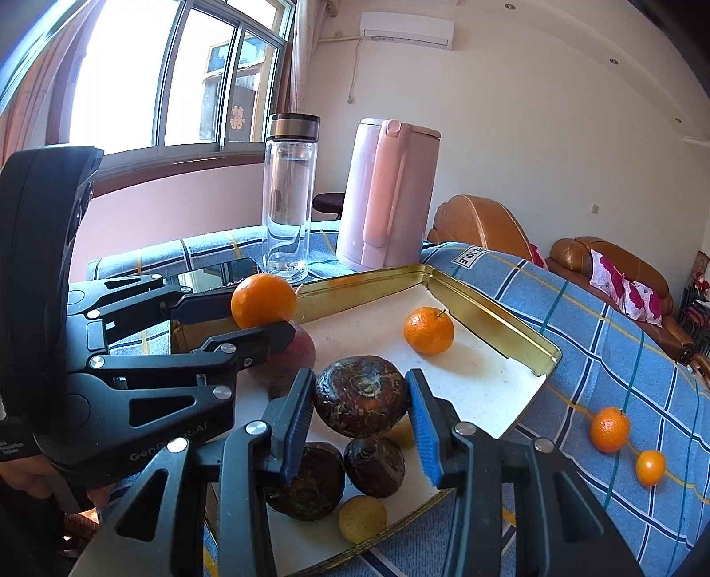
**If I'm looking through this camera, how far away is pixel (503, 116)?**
1685 millimeters from the camera.

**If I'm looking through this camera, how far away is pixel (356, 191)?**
361 millimeters from the camera.

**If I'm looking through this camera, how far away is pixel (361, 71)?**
1732 millimeters from the camera.

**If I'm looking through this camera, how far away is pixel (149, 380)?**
81 millimeters from the camera.

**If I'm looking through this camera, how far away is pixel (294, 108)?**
1697 millimeters from the camera.

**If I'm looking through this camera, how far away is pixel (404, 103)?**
1840 millimeters from the camera.

